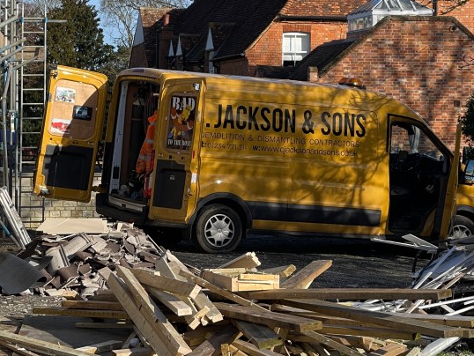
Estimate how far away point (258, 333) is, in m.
7.195
